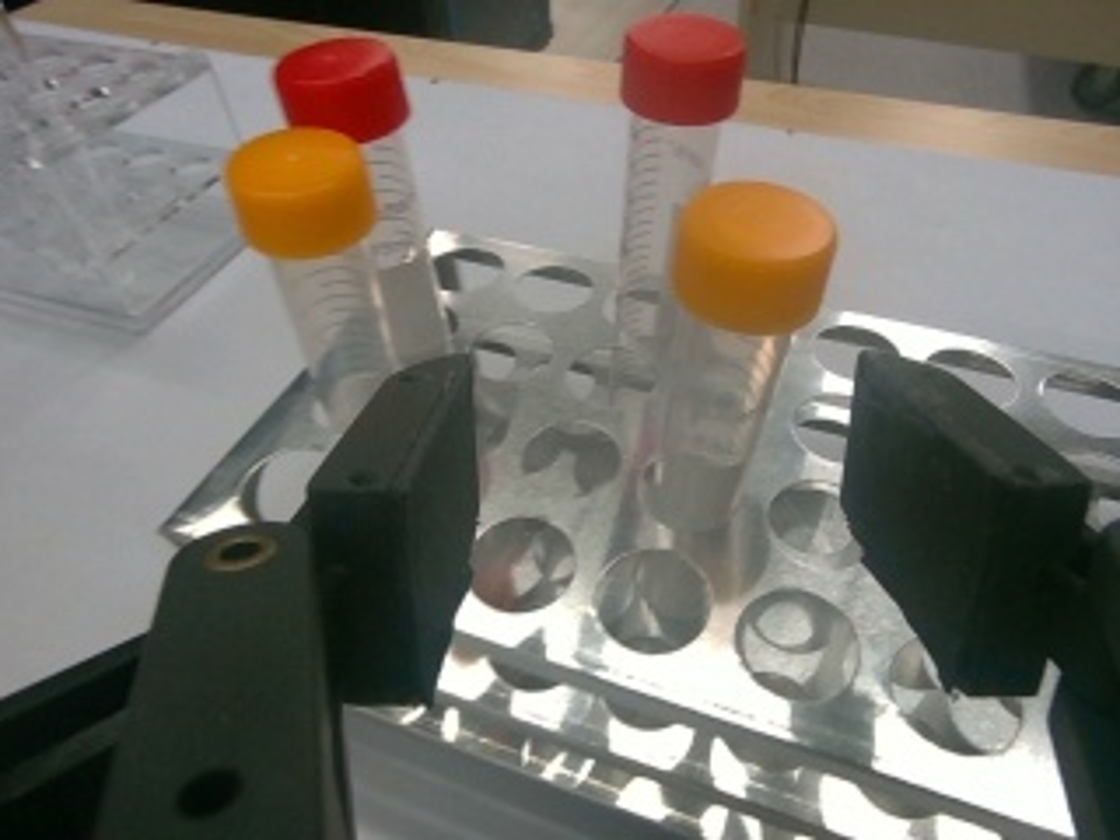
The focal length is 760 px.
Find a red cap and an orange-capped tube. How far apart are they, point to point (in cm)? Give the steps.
Red cap: pixel (684, 47), depth: about 12.4 cm
Orange-capped tube: pixel (754, 236), depth: about 9.5 cm
Gap across the image: about 3.8 cm
Depth gap = 12.4 - 9.5 = 2.9 cm
Total distance = sqrt(gap across the image^2 + depth gap^2) = sqrt(3.8^2 + 2.9^2) = 4.8 cm
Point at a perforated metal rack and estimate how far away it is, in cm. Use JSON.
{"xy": [687, 673], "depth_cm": 11.5}
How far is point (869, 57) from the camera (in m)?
2.147
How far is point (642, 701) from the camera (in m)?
0.115
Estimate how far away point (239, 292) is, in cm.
30.0
